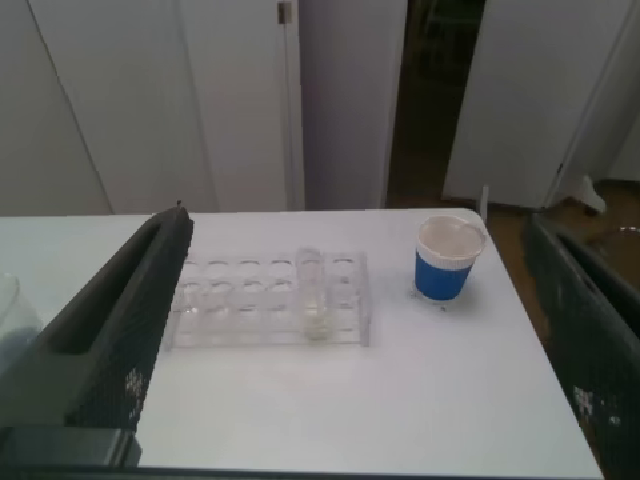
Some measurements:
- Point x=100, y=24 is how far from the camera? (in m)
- 1.15 m
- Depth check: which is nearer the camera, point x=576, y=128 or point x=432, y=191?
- Point x=576, y=128
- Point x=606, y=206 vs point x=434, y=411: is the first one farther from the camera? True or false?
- True
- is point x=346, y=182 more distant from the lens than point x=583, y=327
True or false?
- True
